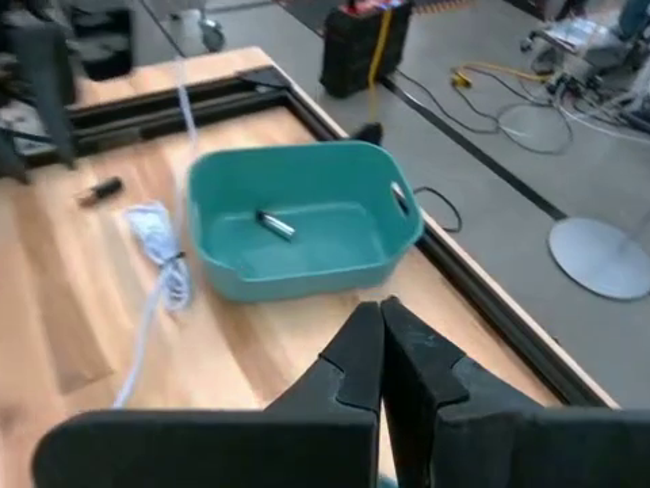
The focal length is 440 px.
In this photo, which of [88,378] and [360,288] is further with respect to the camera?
[360,288]

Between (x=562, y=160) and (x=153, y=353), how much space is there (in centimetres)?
224.5

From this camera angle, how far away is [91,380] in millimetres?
355

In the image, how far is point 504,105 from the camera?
7.959ft

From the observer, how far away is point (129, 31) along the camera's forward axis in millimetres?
294

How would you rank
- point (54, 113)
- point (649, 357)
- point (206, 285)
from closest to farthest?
1. point (54, 113)
2. point (206, 285)
3. point (649, 357)

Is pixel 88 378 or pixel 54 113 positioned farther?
pixel 88 378

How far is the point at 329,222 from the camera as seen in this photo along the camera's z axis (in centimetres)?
49.0

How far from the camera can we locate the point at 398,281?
44.9 centimetres

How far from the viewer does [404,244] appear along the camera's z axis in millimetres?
405

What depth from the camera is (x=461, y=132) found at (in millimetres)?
2200

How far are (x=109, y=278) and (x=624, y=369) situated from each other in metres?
1.562

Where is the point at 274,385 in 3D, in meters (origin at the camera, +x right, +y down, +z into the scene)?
(-0.042, 0.118, 0.366)

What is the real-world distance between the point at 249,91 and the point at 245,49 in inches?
5.41

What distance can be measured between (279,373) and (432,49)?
9.399 feet

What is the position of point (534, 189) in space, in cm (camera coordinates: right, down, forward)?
(94.6, -24.8, 195.6)

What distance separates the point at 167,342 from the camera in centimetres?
38.3

